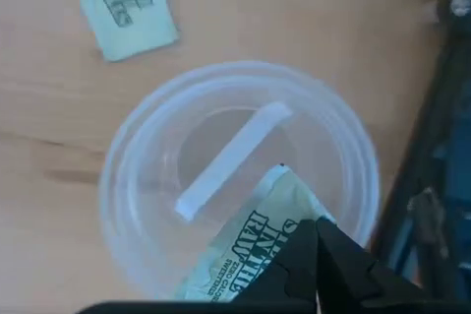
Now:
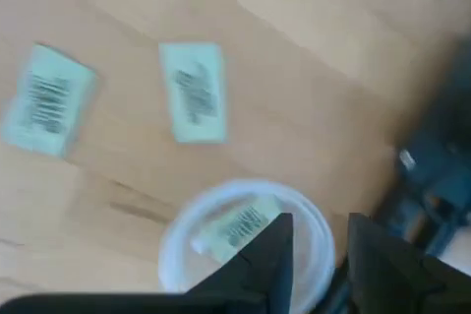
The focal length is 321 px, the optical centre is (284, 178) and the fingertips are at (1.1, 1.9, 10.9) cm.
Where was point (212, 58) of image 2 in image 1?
out of view
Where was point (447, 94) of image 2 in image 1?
out of view
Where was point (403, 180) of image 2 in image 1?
[459, 38]
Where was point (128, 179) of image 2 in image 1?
[51, 131]
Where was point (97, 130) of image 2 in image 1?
out of view
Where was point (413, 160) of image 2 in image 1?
[468, 5]
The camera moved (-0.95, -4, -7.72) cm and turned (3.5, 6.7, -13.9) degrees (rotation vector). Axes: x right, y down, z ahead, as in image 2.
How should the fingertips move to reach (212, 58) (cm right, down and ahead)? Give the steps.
Same point in image 1: out of view, so can't triangulate
Depth by eye ≈ 20.5 cm
Right of the camera = (x - centre x) * depth / focal length = (212 - 284) * 20.5 / 321 = -4.6 cm
Down from the camera = (y - centre y) * depth / focal length = (58 - 178) * 20.5 / 321 = -7.7 cm
Offset = (right, down, depth) - fingertips = (-4.6, -7.7, 20.5) - (1.1, 1.9, 10.9) = (-5.7, -9.6, 9.6) cm
Is that point where the fingertips would close? no
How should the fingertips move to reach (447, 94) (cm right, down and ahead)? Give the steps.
Same point in image 1: out of view, so can't triangulate
Depth by eye ≈ 24.0 cm
Right of the camera = (x - centre x) * depth / focal length = (447 - 284) * 24.0 / 321 = 12.2 cm
Down from the camera = (y - centre y) * depth / focal length = (94 - 178) * 24.0 / 321 = -6.3 cm
Offset = (right, down, depth) - fingertips = (12.2, -6.3, 24.0) - (1.1, 1.9, 10.9) = (11.1, -8.2, 13.1) cm
Is that point where the fingertips would close? no
